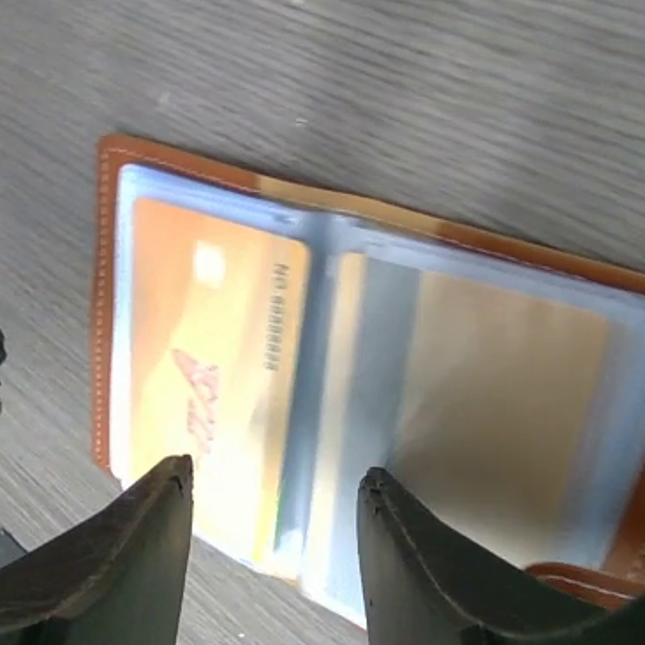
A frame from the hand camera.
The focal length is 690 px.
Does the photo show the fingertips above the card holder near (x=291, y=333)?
No.
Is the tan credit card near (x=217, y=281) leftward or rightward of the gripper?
It's left for the tan credit card near (x=217, y=281).
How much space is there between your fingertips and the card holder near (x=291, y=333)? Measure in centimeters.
Approximately 3.2 centimetres.
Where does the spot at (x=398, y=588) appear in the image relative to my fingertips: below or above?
In the image, the spot at (x=398, y=588) is below the fingertips.
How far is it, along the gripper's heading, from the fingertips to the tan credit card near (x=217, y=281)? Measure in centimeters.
4.2 centimetres forward.
